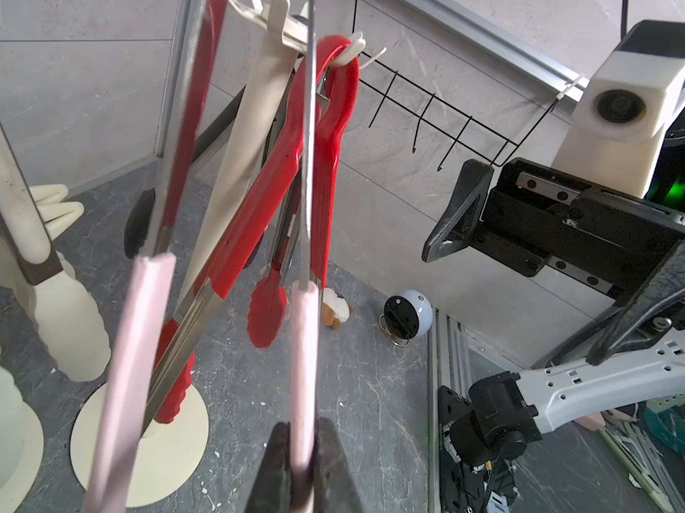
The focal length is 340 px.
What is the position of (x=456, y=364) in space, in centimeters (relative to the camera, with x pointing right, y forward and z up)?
(22.9, 72.8, -20.9)

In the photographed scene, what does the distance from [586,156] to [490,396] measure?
0.359 meters

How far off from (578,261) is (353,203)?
21.37 inches

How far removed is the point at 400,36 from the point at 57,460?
717 millimetres

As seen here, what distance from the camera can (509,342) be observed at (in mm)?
845

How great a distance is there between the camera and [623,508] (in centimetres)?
67.3

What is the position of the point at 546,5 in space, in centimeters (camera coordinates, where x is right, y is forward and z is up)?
(30.0, 53.9, 35.2)

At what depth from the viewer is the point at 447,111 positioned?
0.625 meters

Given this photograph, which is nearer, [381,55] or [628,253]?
[628,253]

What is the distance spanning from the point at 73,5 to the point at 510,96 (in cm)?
67.1

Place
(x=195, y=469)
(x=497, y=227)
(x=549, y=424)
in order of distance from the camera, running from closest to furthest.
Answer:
(x=497, y=227), (x=195, y=469), (x=549, y=424)

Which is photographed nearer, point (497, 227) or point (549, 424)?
point (497, 227)

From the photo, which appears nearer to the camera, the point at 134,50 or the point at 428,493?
the point at 428,493

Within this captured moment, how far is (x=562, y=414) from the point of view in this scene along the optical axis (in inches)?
18.35

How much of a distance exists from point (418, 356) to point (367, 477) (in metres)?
0.269

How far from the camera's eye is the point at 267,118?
0.558ft

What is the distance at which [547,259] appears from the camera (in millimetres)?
247

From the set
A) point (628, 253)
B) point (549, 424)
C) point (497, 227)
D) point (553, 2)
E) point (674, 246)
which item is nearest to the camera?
point (674, 246)

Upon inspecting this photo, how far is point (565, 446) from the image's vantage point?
2.353ft

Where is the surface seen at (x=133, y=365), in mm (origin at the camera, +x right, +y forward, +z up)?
(-48, 72, -23)

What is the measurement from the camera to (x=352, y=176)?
721mm

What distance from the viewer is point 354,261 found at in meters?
0.819

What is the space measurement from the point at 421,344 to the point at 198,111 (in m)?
0.703
